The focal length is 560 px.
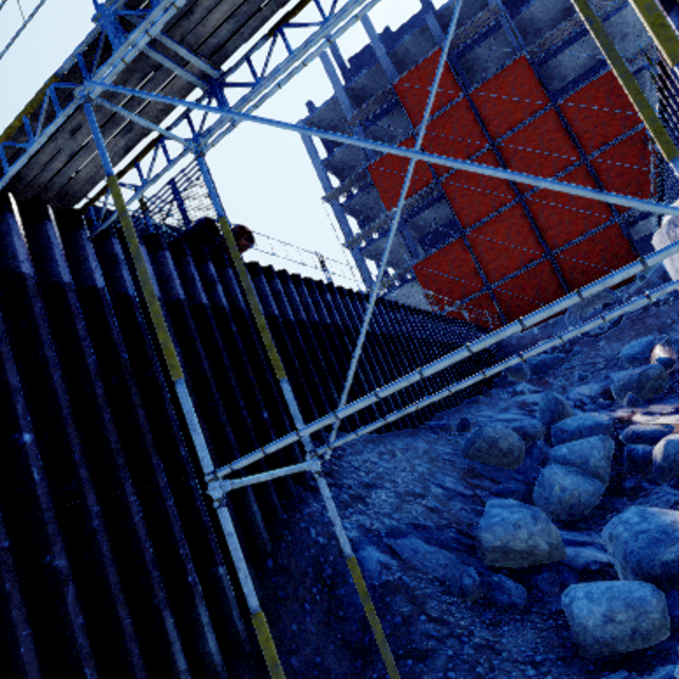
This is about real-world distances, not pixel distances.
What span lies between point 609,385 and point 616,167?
1977 centimetres

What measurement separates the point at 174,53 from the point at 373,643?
278 inches

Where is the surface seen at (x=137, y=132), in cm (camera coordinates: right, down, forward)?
(-249, -253, 707)

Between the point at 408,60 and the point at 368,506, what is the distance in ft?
139

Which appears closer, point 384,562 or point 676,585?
point 676,585

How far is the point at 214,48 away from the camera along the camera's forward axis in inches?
252

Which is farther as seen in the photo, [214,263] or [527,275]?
[527,275]

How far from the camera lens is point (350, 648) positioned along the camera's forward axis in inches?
258

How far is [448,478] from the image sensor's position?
9.99 metres

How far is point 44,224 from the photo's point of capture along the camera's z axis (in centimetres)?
731

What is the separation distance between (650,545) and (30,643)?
238 inches

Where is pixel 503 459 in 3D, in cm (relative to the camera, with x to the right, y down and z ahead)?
(323, 239, 1091)

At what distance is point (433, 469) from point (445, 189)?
29.8m

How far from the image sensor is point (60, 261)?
7207 millimetres

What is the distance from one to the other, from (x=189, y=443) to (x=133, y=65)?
4633 millimetres

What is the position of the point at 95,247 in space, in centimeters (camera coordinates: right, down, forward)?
(-346, -128, 804)

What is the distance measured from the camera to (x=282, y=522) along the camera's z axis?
8206mm

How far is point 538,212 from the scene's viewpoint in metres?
34.0

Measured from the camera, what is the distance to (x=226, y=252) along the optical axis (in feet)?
35.3

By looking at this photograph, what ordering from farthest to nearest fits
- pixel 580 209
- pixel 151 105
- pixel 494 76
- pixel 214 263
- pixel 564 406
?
pixel 494 76, pixel 580 209, pixel 564 406, pixel 214 263, pixel 151 105

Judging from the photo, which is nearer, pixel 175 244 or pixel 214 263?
pixel 175 244

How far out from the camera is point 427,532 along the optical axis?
819 cm

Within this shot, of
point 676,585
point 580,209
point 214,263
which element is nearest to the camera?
point 676,585
